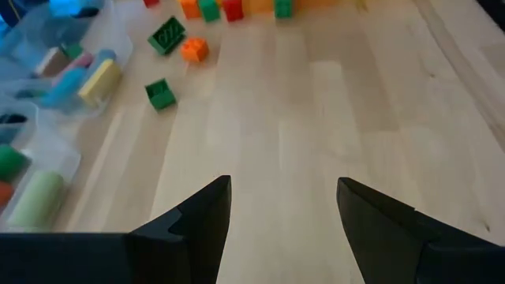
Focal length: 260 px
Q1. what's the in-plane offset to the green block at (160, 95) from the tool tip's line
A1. 14.0 cm to the left, then 0.0 cm up

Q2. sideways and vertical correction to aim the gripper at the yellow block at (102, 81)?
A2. 23.9 cm to the left, then 1.5 cm up

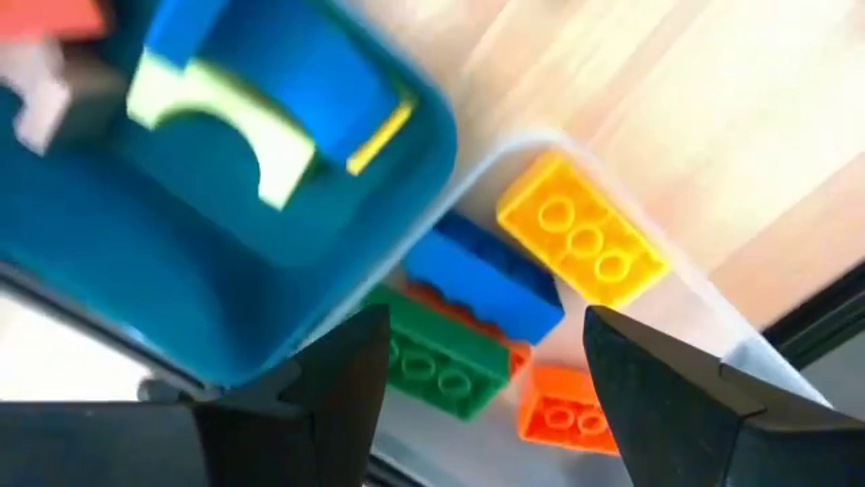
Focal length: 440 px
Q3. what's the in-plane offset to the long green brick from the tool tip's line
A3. 0.5 cm to the left, then 4.7 cm down

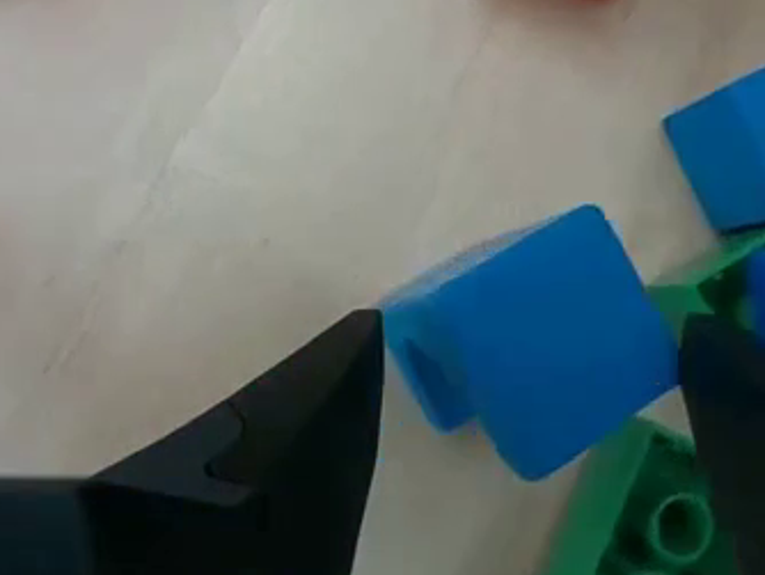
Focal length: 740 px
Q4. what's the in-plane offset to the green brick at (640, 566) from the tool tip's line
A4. 2.8 cm to the right, then 5.9 cm down

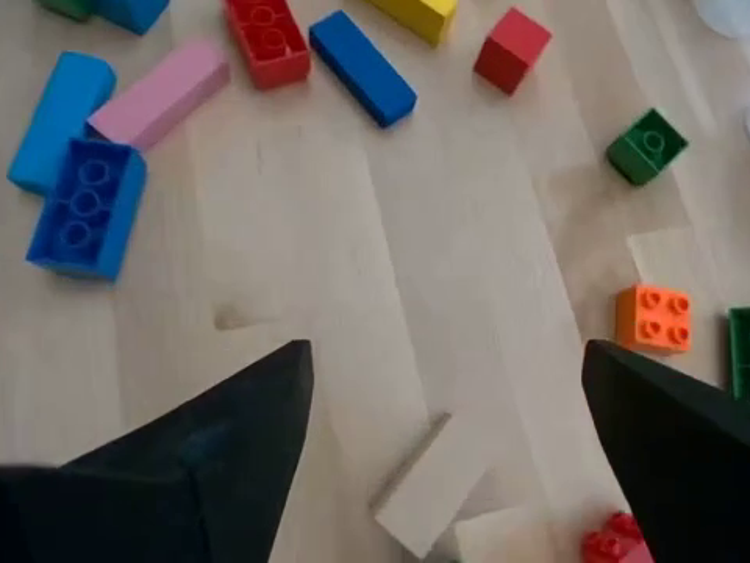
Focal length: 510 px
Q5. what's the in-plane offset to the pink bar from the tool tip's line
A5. 14.8 cm to the left, then 4.3 cm up

